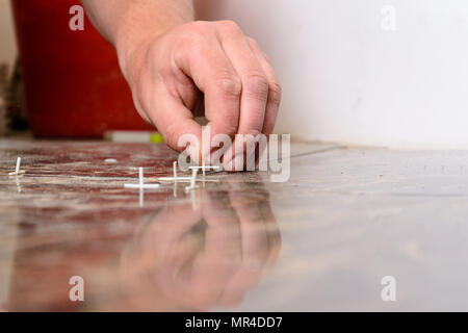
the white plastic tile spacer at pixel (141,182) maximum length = 0.02 m.
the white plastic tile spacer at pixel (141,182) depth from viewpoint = 0.57 m.
